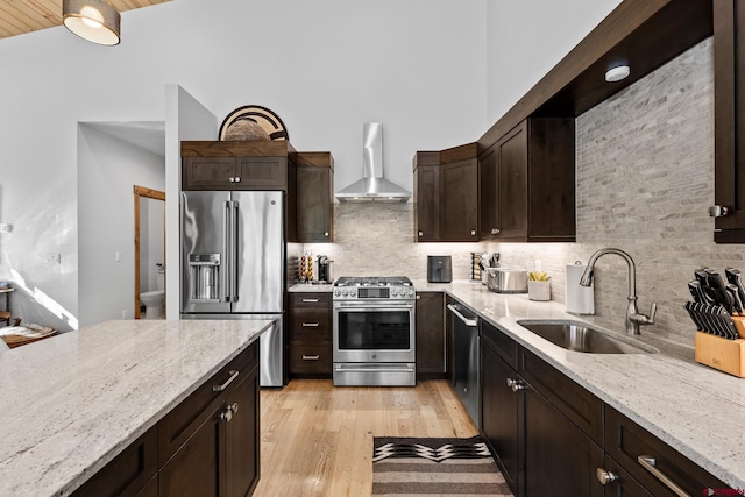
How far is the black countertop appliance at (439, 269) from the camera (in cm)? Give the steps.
Edge pixels: (439, 255), (439, 283)
True size parallel to the image plane ~ 30.4 cm
Size in pixels = 283 - 255 = 28 px
Focal length ~ 370 px
Depth = focal length * true size / size in pixels = 370 * 30.4 / 28 = 401.7 cm
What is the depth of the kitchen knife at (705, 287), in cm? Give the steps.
Edge pixels: (705, 266), (707, 302)
True size parallel to the image plane ~ 12.1 cm
Size in pixels = sqrt((707 - 705)**2 + (302 - 266)**2) = 36 px
Depth = focal length * true size / size in pixels = 370 * 12.1 / 36 = 124.4 cm
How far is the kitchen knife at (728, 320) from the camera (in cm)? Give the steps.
Edge pixels: (722, 307), (730, 339)
True size parallel to the image plane ~ 10.7 cm
Size in pixels = sqrt((730 - 722)**2 + (339 - 307)**2) = 33 px
Depth = focal length * true size / size in pixels = 370 * 10.7 / 33 = 120.0 cm
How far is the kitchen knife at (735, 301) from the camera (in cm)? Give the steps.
Edge pixels: (730, 283), (741, 315)
True size parallel to the image plane ~ 11.0 cm
Size in pixels = sqrt((741 - 730)**2 + (315 - 283)**2) = 34 px
Depth = focal length * true size / size in pixels = 370 * 11.0 / 34 = 119.7 cm
